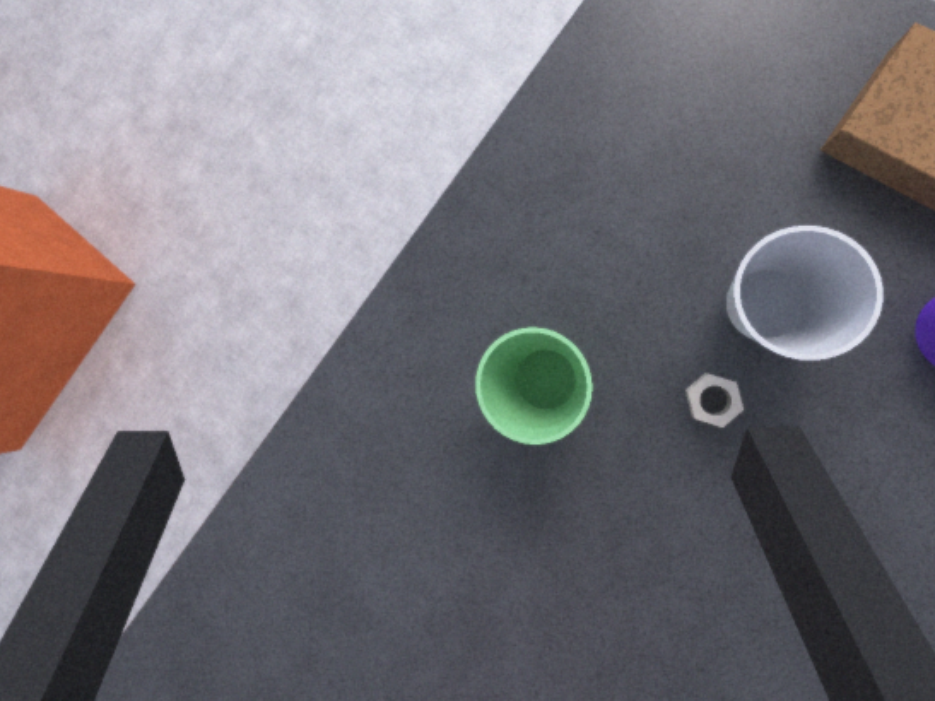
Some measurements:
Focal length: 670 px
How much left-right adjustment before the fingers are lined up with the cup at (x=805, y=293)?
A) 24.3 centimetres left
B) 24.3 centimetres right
B
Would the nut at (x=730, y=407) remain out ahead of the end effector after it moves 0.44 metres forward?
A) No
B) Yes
A
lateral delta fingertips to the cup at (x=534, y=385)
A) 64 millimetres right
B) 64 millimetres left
A
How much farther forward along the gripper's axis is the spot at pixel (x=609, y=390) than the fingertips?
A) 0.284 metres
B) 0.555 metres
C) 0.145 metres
A
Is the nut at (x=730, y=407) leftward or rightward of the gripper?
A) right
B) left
A
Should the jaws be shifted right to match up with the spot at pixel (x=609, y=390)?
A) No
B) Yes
B
